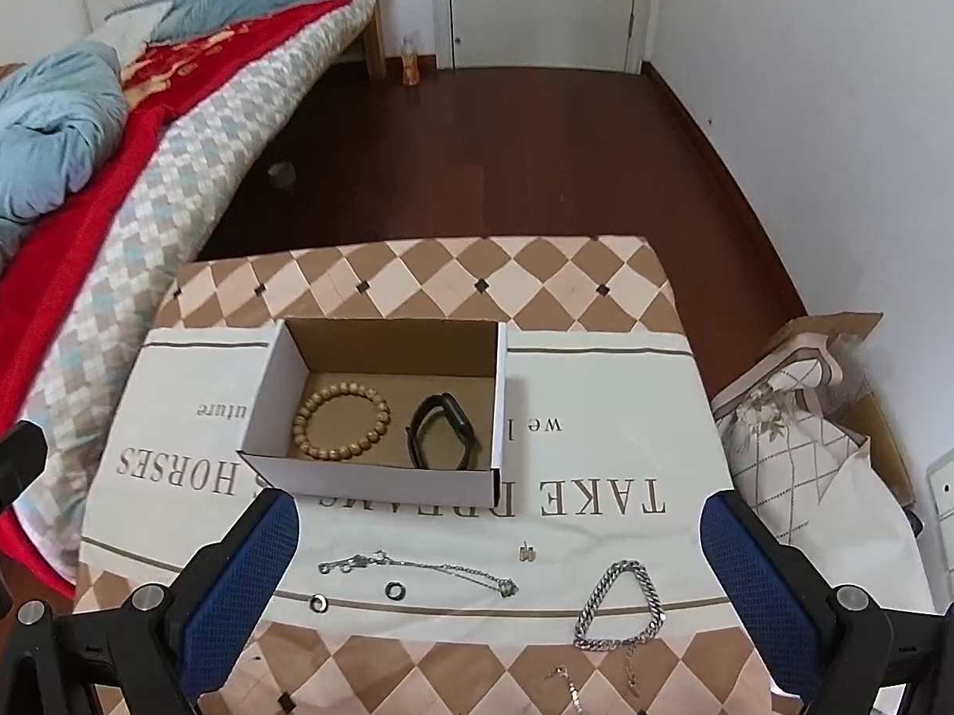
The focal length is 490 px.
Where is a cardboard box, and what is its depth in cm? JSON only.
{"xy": [412, 361], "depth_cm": 39.8}
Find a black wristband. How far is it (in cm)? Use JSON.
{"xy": [438, 403], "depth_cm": 38.0}
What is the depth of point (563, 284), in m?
0.477
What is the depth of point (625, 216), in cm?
126.1
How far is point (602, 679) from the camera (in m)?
0.267
